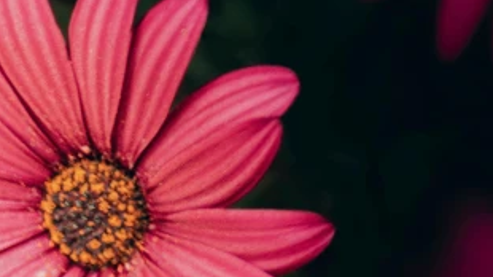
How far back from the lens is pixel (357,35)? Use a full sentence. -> The camera depth at pixel (357,35) is 0.180 meters.
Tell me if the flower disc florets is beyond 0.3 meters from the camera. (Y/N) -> N
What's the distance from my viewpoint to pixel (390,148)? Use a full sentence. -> The distance from the camera to pixel (390,148) comes out to 0.178 meters.
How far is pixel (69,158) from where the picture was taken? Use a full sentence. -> The camera is separated from pixel (69,158) by 0.173 meters.
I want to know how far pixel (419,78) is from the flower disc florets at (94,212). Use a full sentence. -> The actual distance between pixel (419,78) and the flower disc florets at (94,212) is close to 0.044 meters.
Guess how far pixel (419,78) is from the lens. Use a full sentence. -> Seen from the camera, pixel (419,78) lies at a depth of 0.184 meters.
